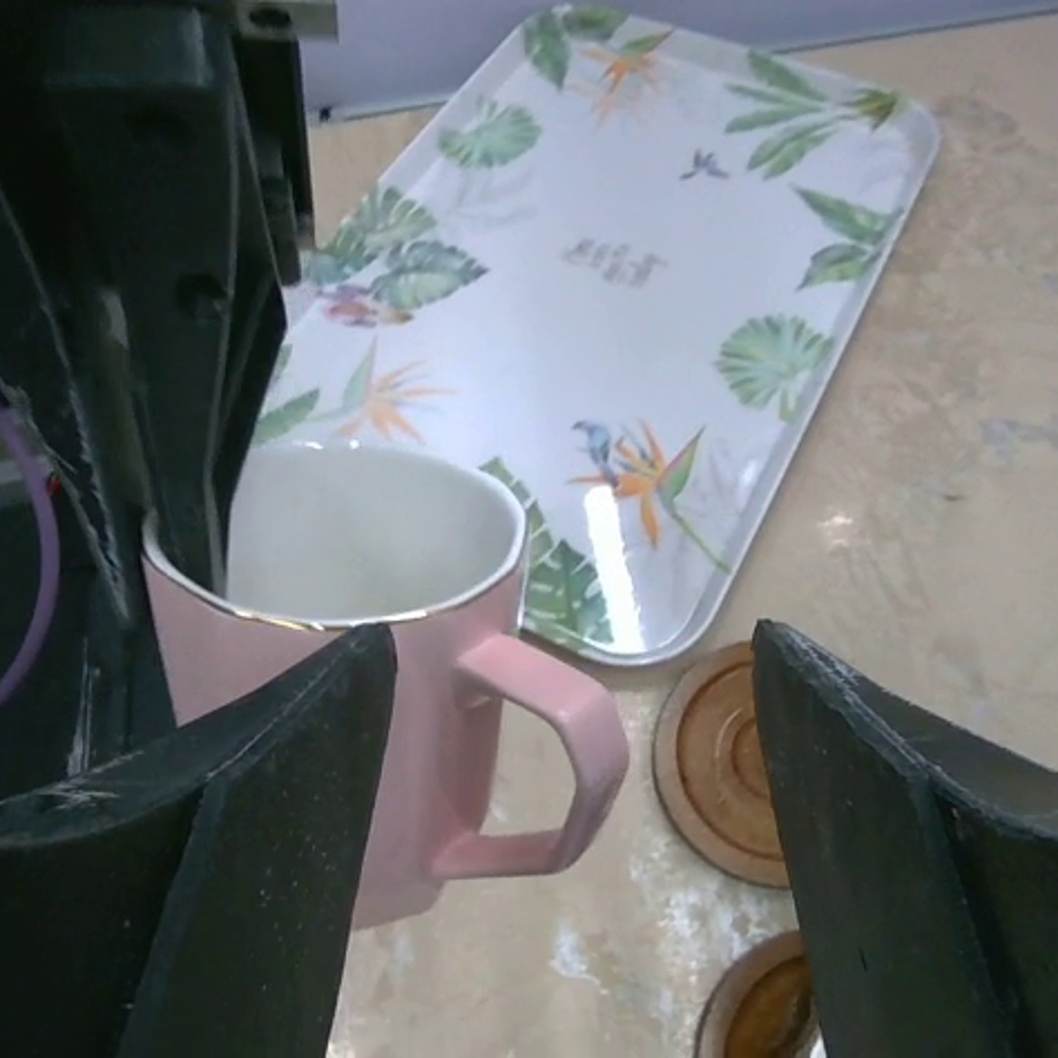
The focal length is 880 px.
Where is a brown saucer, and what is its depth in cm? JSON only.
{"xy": [710, 780], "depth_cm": 38.4}
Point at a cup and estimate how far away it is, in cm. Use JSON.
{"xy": [349, 534], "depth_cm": 22.7}
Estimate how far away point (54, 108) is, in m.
0.118
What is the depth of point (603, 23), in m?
0.631
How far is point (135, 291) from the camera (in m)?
0.146
